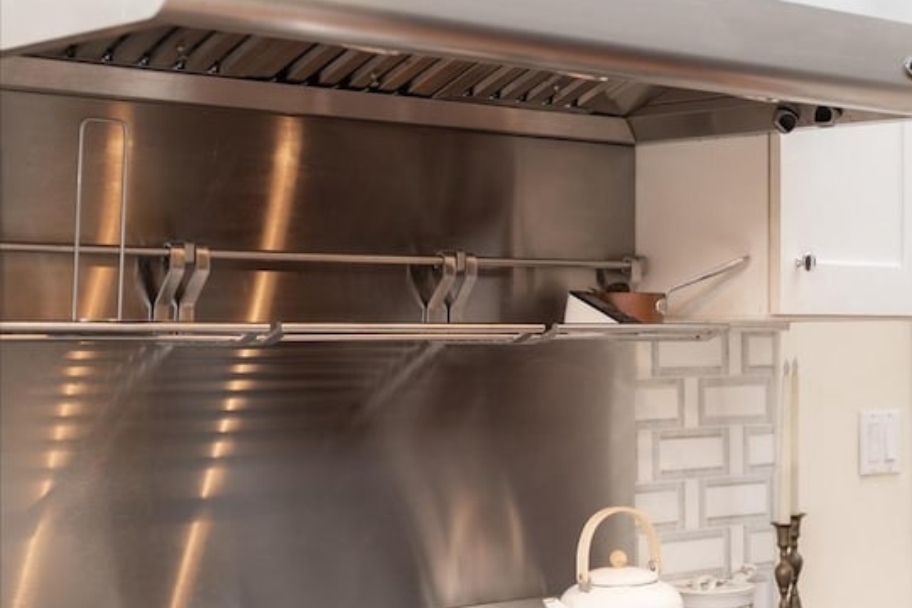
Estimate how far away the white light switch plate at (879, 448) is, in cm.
334.0
